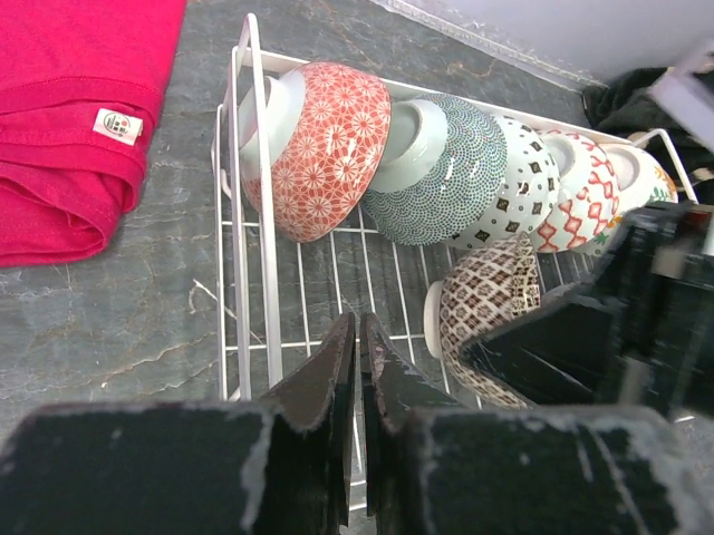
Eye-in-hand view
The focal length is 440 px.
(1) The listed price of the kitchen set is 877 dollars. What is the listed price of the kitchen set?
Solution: 877 dollars
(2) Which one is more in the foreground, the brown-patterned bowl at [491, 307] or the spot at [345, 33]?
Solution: the brown-patterned bowl at [491, 307]
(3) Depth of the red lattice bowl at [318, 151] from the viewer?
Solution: 227mm
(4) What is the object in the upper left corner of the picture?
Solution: A folded red cloth
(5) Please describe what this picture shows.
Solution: Several patterned bowls rest on their sides in a white wire rack on a dark grey marbled surface, with a folded red cloth to the left and black gripper parts in the foreground.
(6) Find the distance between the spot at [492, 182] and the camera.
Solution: 287mm
